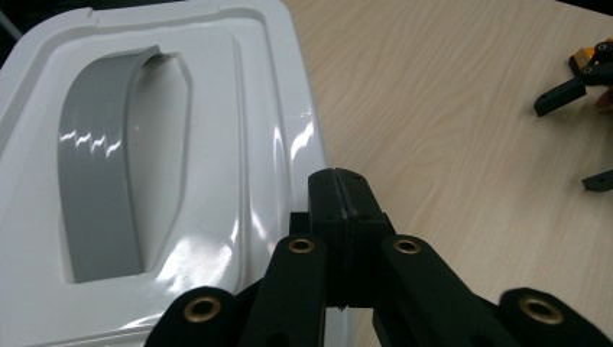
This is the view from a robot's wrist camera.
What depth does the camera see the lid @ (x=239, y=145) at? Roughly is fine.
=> around 17 cm
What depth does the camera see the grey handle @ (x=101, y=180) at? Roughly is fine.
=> around 11 cm
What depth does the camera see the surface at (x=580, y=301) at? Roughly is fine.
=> around 22 cm
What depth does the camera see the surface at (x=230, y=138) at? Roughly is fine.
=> around 17 cm
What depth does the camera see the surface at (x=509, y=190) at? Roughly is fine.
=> around 27 cm
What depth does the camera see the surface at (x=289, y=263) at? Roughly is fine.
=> around 7 cm
